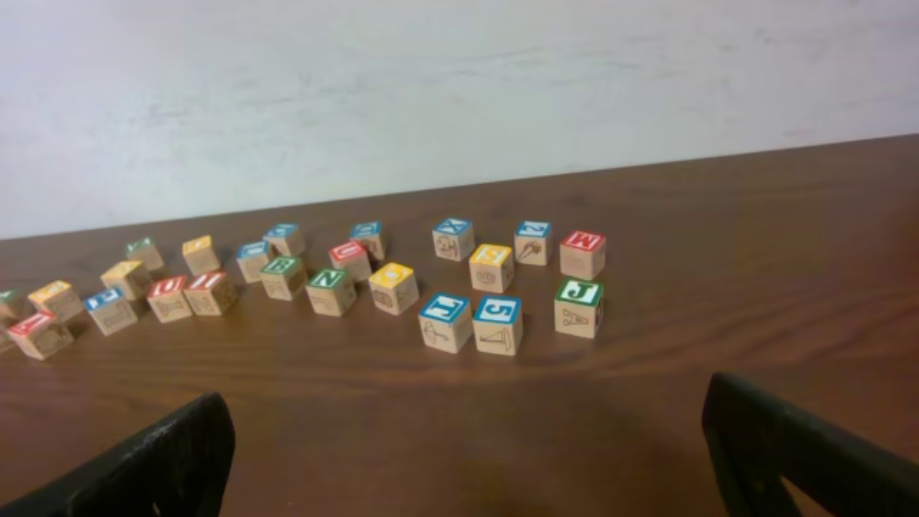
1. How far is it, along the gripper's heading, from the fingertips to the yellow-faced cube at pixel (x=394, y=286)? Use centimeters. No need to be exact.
27cm
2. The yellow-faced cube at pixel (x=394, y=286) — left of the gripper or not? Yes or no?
Yes
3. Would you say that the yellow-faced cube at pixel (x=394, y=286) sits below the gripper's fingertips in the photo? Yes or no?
No
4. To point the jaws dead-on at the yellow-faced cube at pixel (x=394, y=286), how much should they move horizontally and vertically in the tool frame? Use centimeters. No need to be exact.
5cm to the left, 11cm down
